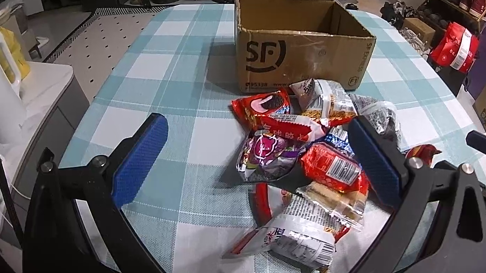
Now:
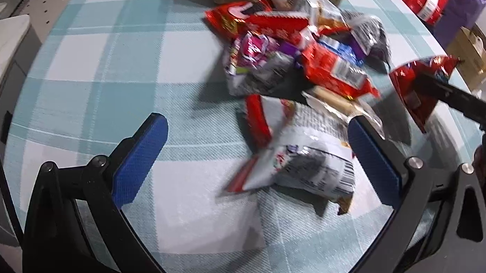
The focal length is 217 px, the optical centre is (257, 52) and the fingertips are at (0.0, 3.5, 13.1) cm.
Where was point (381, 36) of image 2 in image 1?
[390, 123]
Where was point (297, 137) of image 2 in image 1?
[286, 222]
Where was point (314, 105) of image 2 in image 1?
[307, 198]
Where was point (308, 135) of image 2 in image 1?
[295, 222]
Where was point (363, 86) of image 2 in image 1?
[354, 183]
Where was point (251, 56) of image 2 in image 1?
[261, 156]
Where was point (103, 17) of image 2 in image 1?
[142, 95]
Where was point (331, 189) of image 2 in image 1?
[309, 261]
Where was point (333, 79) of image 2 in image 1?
[328, 177]
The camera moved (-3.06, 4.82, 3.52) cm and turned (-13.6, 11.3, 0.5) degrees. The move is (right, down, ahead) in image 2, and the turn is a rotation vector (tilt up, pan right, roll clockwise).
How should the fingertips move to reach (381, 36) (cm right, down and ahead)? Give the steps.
Match in image 1: (390, 123)
Lens distortion: too large to triangulate
Depth ≈ 22.8 cm
Right of the camera ≈ 14.8 cm
Down from the camera ≈ -2.0 cm
Offset = (right, down, depth) − fingertips = (14.8, -2.0, 22.8) − (0.0, 3.5, 13.1) = (14.8, -5.5, 9.7) cm
Between the fingers? no
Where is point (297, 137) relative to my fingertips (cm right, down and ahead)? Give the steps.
Match in image 1: (286, 222)
Lens distortion: too large to triangulate
Depth ≈ 12.9 cm
Right of the camera ≈ 2.5 cm
Down from the camera ≈ 5.4 cm
Offset = (right, down, depth) − fingertips = (2.5, 5.4, 12.9) − (0.0, 3.5, 13.1) = (2.5, 1.9, -0.2) cm
Between the fingers? maybe
